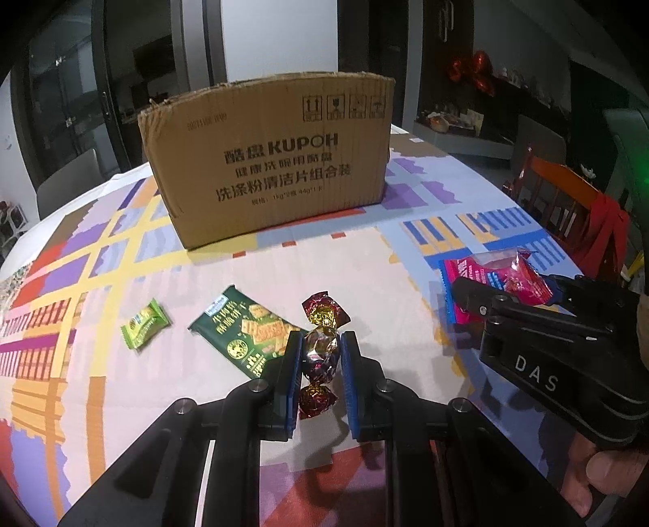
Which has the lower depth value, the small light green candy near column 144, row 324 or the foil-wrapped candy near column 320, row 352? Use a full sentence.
For the small light green candy near column 144, row 324 versus the foil-wrapped candy near column 320, row 352, closer to the camera is the foil-wrapped candy.

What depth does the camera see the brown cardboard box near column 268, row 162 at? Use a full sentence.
In this image, the depth of the brown cardboard box near column 268, row 162 is roughly 20.3 centimeters.

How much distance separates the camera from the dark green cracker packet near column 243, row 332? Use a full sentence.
Measured from the camera, the dark green cracker packet near column 243, row 332 is 16.5 centimeters away.

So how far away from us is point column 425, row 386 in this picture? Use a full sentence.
Point column 425, row 386 lies at roughly 14.5 centimeters from the camera.

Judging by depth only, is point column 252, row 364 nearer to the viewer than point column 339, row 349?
No

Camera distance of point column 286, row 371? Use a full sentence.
The z-distance from the camera to point column 286, row 371 is 8.3 centimeters.

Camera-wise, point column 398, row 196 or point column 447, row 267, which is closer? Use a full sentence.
Between point column 398, row 196 and point column 447, row 267, the one closer to the camera is point column 447, row 267.

